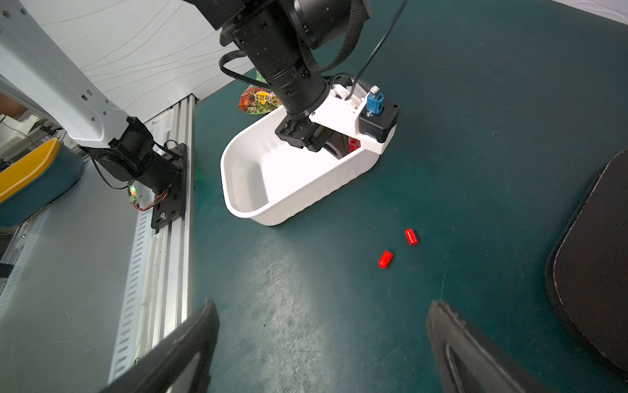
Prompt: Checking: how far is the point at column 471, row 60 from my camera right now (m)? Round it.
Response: 0.39 metres

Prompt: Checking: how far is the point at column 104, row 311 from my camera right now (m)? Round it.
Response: 0.38 metres

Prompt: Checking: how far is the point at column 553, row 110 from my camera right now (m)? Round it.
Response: 0.30 metres

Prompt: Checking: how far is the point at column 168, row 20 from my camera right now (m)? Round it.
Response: 0.54 metres

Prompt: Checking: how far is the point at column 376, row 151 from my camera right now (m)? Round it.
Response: 0.25 metres

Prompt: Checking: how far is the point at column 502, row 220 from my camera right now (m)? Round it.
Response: 0.26 metres

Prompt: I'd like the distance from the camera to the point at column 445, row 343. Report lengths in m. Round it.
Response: 0.08 metres

